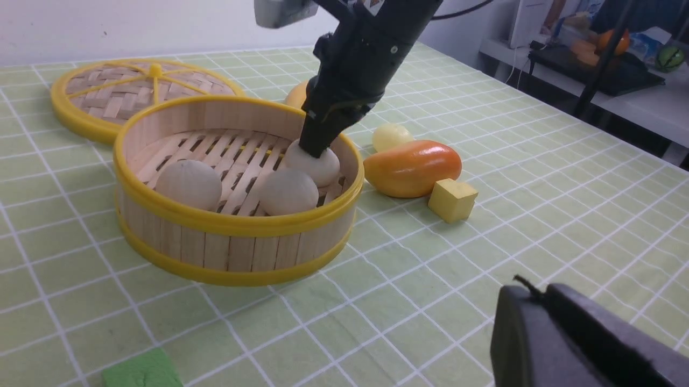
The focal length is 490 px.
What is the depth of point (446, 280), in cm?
44.9
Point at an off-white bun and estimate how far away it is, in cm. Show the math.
Pixel: (321, 168)
Opposite edges: (289, 145), (337, 176)
Size in the image = sqrt((337 - 289)**2 + (176 - 145)**2) = 57 px
Real size ~ 5.5 cm
Distance = focal length * real size / size in the image = 490 * 5.5 / 57 = 47.3 cm
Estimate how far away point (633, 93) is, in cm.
110.6
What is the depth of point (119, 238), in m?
0.41
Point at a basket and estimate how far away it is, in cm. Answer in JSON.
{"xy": [233, 246], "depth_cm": 37.0}
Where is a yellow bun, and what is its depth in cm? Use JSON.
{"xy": [295, 93], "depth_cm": 66.0}
